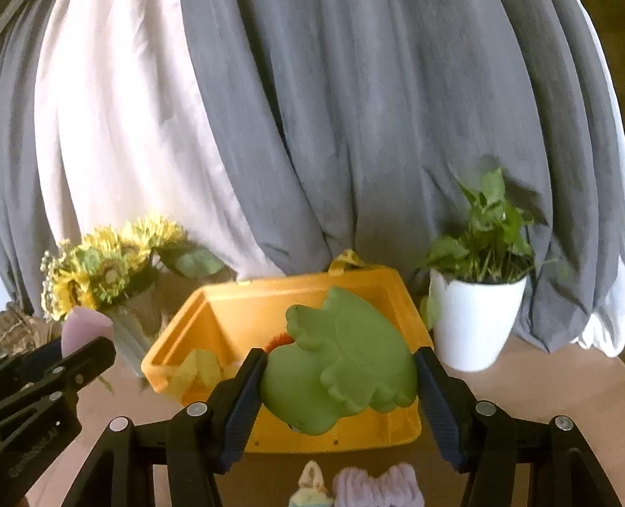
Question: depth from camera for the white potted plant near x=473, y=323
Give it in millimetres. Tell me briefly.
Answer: Close to 306 millimeters.

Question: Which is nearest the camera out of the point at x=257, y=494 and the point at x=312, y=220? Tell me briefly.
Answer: That would be the point at x=257, y=494.

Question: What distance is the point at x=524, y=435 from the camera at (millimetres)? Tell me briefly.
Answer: About 51 millimeters.

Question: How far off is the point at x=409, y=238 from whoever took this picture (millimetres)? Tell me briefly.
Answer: The depth is 423 millimeters.

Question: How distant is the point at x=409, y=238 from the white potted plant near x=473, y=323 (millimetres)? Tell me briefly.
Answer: Approximately 168 millimeters.

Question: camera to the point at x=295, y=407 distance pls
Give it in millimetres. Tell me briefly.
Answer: 89 millimeters from the camera.

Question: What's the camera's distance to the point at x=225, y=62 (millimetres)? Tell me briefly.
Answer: Looks like 355 millimeters.

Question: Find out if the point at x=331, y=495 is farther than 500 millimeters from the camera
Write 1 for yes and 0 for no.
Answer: 0

